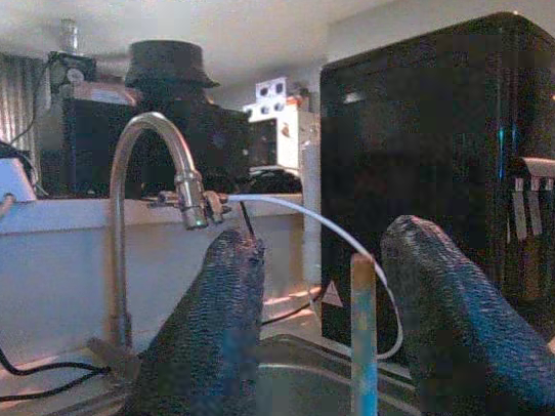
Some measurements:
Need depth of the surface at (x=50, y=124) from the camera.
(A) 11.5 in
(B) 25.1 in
B
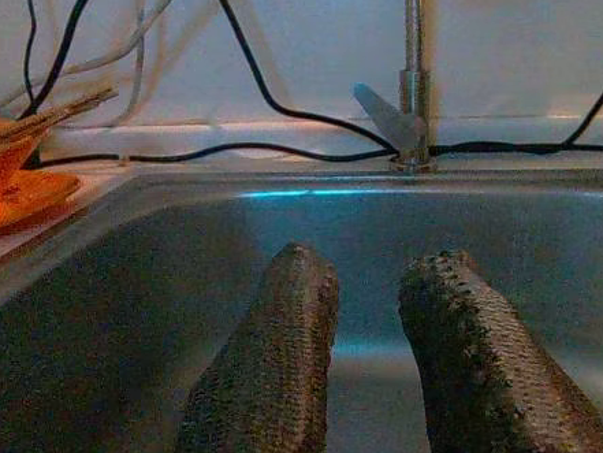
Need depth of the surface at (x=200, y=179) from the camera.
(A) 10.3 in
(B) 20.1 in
B
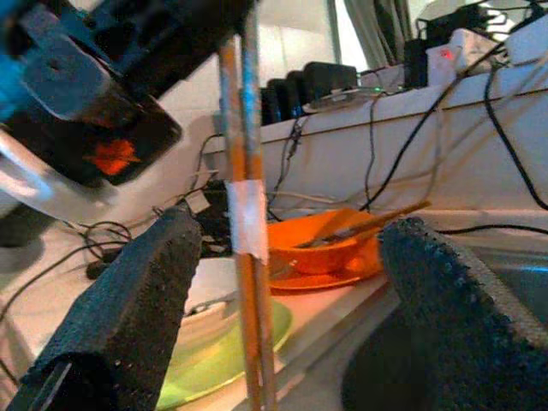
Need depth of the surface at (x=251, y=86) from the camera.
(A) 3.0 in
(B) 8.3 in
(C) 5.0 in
C
